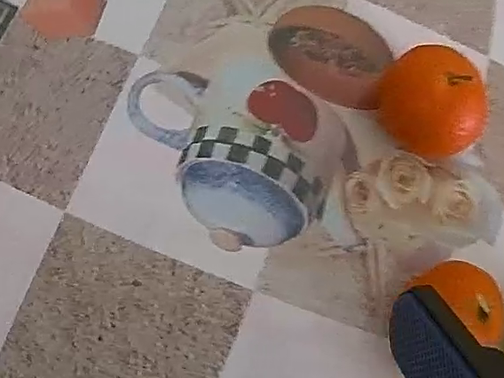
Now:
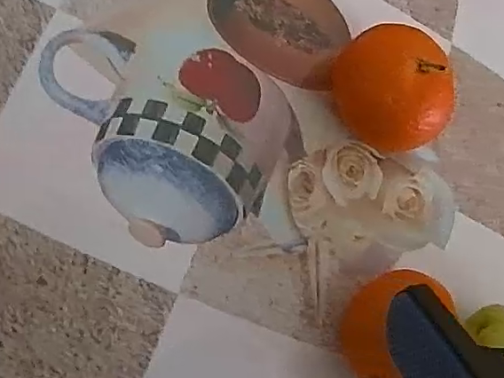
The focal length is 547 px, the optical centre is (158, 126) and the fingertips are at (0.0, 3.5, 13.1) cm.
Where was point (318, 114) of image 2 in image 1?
[369, 130]
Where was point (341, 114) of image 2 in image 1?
[389, 129]
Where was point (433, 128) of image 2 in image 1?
[469, 133]
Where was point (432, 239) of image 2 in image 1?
[481, 236]
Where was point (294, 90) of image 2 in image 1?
[347, 111]
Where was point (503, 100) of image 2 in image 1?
out of view
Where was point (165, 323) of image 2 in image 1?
[243, 317]
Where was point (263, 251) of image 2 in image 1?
[327, 252]
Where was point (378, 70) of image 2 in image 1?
[416, 86]
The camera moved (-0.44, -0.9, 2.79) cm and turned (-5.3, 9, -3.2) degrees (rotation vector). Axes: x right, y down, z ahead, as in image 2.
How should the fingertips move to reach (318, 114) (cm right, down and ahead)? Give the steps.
Match in image 1: (369, 130)
Lens distortion: too large to triangulate
Estimated depth ≈ 17.2 cm
Right of the camera ≈ 5.2 cm
Down from the camera ≈ -0.4 cm
From the fingertips = (right, down, depth) - fingertips = (5.2, -0.4, 17.2) - (0.0, 3.5, 13.1) = (5.2, -3.9, 4.1) cm
Is that point where the fingertips would close? no
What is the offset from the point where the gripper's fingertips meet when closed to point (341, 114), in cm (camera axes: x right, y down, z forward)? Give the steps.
Match in image 1: (389, 129)
Lens distortion: too large to triangulate
Estimated depth ≈ 16.4 cm
Right of the camera ≈ 5.7 cm
Down from the camera ≈ -0.4 cm
From the fingertips = (right, down, depth) - fingertips = (5.7, -0.4, 16.4) - (0.0, 3.5, 13.1) = (5.7, -3.9, 3.3) cm
Is that point where the fingertips would close? no
